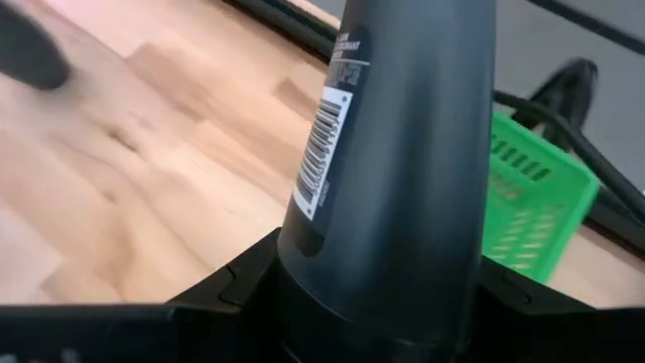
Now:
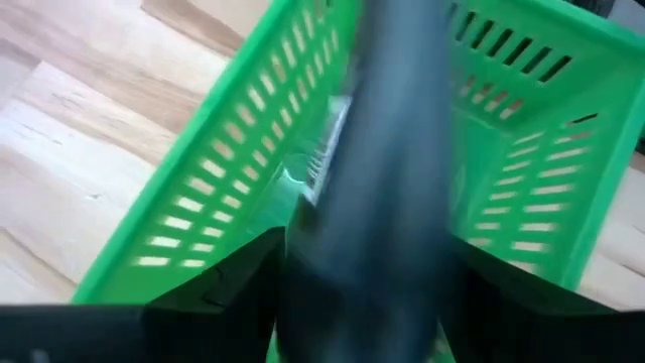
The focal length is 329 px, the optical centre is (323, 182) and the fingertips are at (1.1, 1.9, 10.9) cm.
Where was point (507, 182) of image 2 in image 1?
[508, 239]
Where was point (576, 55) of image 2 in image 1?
[553, 170]
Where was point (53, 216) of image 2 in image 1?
[202, 222]
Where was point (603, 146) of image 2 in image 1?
[560, 224]
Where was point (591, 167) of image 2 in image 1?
[553, 235]
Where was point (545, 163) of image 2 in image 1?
[530, 230]
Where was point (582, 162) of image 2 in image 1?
[549, 232]
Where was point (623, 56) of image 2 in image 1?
[574, 174]
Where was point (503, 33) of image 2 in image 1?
[512, 150]
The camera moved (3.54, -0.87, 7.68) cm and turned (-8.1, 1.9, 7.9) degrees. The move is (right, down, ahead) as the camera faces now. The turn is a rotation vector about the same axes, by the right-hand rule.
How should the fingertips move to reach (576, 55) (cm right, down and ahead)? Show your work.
Same point in image 1: (553, 170)
Lens distortion: small
Without the rotation = (553, 170) rotated by (8.1, -1.9, -7.9) degrees = (535, 93)
Shift in x = 535 - 576 = -41 px
Pixels from centre = 535 - 323 = 212 px
Depth = (focal length × move right - pixels from centre × move ahead) / shift = (329 × 3.54 - 212 × 7.68) / (-41) = (1164.66 - 1628.16) / (-41) = -463.5 / (-41) = 11.3 cm
Right of the camera ≈ 8.8 cm
Down from the camera ≈ -4.4 cm
From the fingertips = (right, down, depth) - fingertips = (8.8, -4.4, 11.3) - (1.1, 1.9, 10.9) = (7.7, -6.3, 0.4) cm
Is that point where the fingertips would close? no
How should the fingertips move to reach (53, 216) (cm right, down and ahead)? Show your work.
Same point in image 1: (202, 222)
Lens distortion: small
Without the rotation = (202, 222) rotated by (8.1, -1.9, -7.9) degrees = (194, 193)
Shift in x = 194 - 53 = 141 px
Pixels from centre = 194 - 323 = -129 px
Depth = (focal length × move right - pixels from centre × move ahead) / shift = (329 × 3.54 - (-129) × 7.68) / 141 = (1164.66 - (-990.72)) / 141 = 2155.38 / 141 = 15.3 cm
Right of the camera = (x - centre x) × depth / focal length = (53 - 323) × 15.3 / 329 = -12.6 cm
Down from the camera = (y - centre y) × depth / focal length = (216 - 182) × 15.3 / 329 = 1.6 cm
From the fingertips = (right, down, depth) - fingertips = (-12.6, 1.6, 15.3) - (1.1, 1.9, 10.9) = (-13.7, -0.3, 4.4) cm
Is that point where the fingertips would close? no
